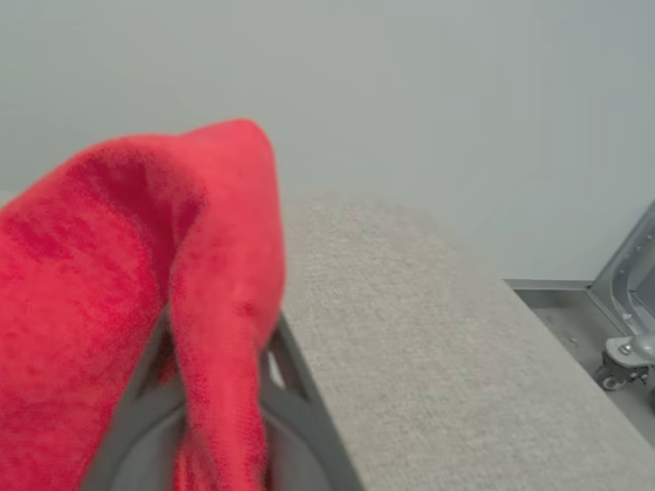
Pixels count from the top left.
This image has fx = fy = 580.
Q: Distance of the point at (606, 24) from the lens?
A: 64.8cm
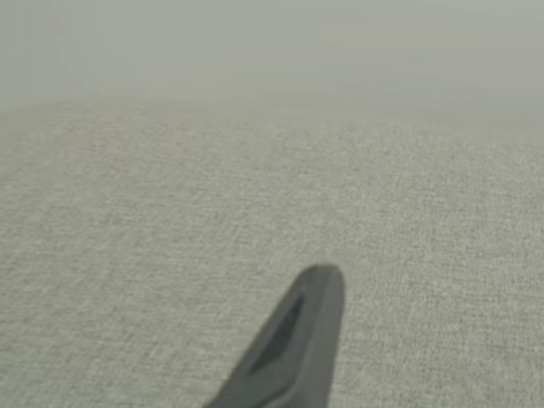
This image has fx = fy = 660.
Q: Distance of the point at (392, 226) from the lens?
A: 29.3cm
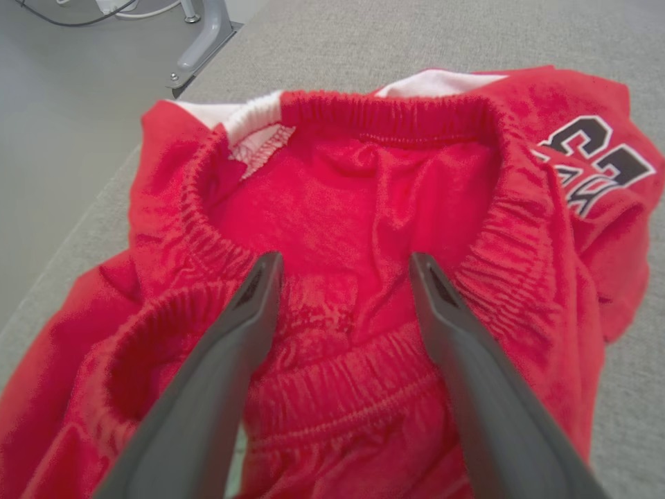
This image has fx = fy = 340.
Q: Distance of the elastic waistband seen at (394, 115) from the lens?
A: 12.8cm
